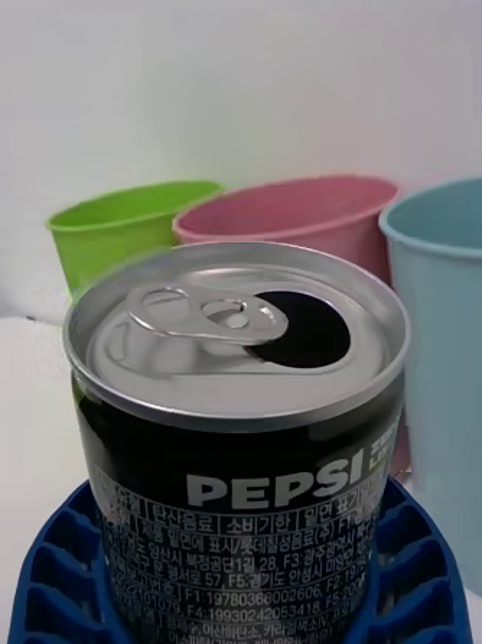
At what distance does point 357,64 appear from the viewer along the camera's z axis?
0.422m

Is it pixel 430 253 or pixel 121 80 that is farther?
pixel 121 80

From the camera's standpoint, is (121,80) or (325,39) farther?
(121,80)

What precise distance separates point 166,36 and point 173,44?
0.034 ft

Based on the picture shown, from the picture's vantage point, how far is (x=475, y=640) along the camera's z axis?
1.062ft

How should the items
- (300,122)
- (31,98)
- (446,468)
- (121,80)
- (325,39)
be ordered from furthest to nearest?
(31,98) > (121,80) > (300,122) > (325,39) > (446,468)

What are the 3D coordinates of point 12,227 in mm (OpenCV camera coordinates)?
(-337, -140, 825)

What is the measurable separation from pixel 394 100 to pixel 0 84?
0.516m

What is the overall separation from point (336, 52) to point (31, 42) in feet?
1.271

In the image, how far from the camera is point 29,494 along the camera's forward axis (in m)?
0.511

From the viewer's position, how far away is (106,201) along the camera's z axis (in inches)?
22.53

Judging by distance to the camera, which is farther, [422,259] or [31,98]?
[31,98]

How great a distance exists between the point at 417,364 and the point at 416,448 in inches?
2.67

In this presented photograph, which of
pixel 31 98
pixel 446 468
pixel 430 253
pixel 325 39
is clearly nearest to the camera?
pixel 430 253

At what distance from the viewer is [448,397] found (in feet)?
0.991

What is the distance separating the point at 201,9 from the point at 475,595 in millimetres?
489

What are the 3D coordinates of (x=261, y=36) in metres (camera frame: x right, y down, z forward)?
(0.017, -0.237, 0.458)

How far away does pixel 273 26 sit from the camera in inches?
17.63

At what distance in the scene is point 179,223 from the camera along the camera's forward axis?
40.6 cm

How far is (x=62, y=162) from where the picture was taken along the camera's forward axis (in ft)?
2.255

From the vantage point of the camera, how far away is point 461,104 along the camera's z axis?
0.392m

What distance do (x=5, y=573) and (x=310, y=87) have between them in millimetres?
445

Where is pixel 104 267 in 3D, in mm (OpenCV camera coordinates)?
(-110, -44, 455)
